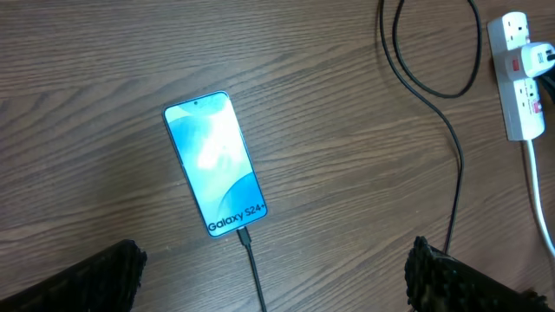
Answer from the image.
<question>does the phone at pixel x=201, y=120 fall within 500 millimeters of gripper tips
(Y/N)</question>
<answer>Y</answer>
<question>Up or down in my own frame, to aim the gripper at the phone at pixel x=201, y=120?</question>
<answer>down</answer>
